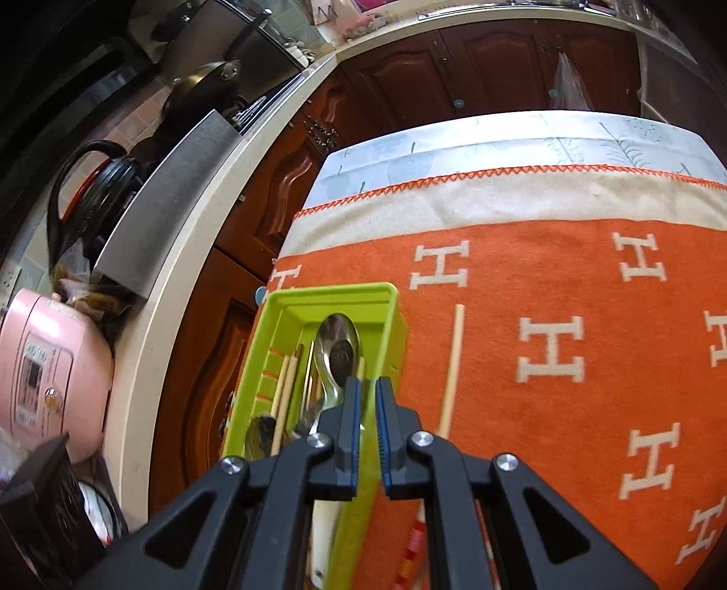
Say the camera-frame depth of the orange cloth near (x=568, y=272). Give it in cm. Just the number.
15.9

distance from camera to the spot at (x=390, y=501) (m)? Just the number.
0.153

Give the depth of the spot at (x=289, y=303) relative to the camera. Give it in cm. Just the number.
23.0

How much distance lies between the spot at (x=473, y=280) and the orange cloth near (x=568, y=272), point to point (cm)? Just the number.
7.5

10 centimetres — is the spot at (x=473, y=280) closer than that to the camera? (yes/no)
No

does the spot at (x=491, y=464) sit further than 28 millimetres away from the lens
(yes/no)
Yes

